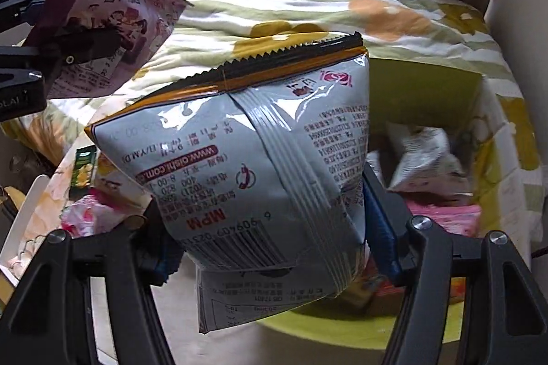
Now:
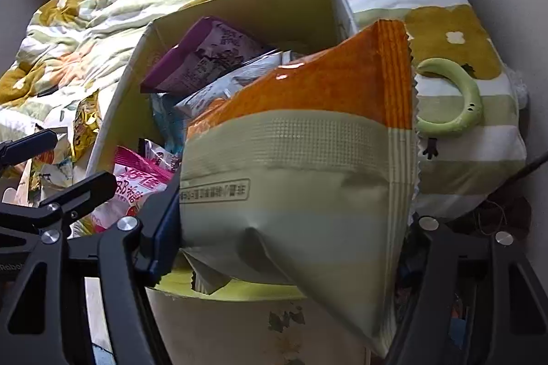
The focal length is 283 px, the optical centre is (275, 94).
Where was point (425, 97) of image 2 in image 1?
hidden
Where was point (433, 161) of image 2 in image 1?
hidden
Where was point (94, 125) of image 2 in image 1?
hidden
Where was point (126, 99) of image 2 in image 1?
hidden
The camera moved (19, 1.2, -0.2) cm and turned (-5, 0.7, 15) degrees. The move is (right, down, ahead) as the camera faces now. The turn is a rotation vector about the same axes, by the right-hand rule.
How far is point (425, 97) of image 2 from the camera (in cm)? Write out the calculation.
Match in image 1: hidden, so can't triangulate
Depth by eye ≈ 52.1 cm
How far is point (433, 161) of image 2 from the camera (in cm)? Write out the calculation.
Match in image 1: hidden, so can't triangulate
Depth by eye ≈ 45.4 cm
